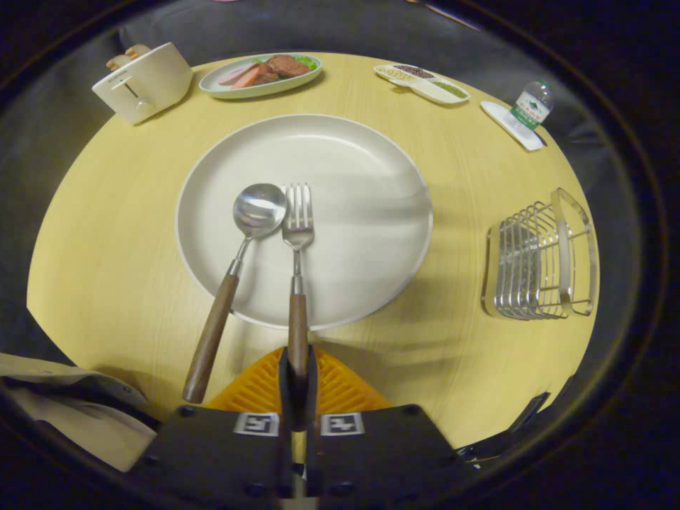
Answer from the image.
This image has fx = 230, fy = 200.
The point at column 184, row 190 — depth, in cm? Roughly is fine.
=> 17
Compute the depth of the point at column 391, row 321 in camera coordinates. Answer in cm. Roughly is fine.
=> 18
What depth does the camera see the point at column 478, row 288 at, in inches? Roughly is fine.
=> 8
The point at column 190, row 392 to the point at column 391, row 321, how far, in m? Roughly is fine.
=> 0.16
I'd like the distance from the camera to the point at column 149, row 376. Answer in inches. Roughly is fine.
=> 6
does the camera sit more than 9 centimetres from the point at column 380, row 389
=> yes
